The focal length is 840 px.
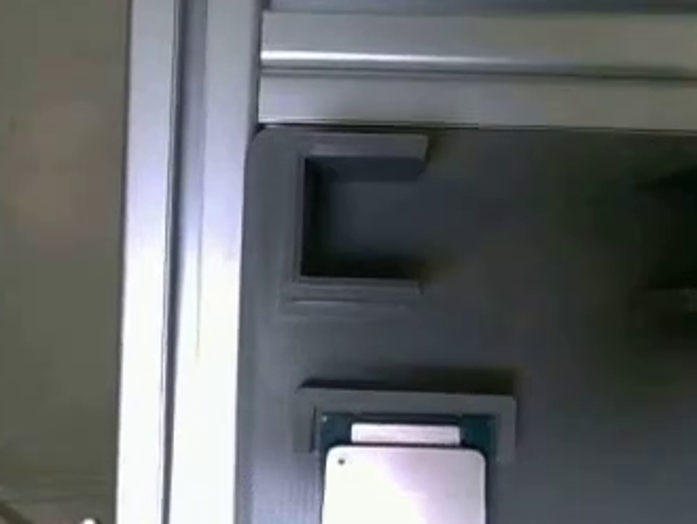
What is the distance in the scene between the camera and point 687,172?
206 mm

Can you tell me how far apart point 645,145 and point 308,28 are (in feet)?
0.315

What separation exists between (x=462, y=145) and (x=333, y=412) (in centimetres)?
7.9

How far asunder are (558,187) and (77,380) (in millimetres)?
884

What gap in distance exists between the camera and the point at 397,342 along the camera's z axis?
224mm

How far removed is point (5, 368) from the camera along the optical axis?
39.59 inches

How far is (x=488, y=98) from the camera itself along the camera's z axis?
0.233 meters

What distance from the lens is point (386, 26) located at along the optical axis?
0.772 ft

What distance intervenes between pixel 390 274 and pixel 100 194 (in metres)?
0.863

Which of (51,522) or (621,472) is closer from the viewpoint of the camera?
(621,472)

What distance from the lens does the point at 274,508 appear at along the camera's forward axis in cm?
22.2

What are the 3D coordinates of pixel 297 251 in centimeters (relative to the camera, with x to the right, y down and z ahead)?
(-1.2, -0.2, 18.8)

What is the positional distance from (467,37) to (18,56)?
3.069 ft

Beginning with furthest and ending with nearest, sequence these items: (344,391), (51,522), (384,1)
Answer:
1. (51,522)
2. (384,1)
3. (344,391)

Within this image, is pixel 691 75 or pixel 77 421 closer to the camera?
pixel 691 75

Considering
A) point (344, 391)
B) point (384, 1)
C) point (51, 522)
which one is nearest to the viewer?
point (344, 391)

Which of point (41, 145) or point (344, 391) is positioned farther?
point (41, 145)

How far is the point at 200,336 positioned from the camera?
23.0 cm

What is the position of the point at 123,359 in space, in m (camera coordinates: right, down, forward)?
(-0.063, 0.027, 0.229)

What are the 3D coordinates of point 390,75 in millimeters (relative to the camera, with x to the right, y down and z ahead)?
(11, -50, 234)

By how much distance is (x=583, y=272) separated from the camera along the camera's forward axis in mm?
225

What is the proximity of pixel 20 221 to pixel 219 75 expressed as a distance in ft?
2.851

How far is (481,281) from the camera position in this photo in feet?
0.737
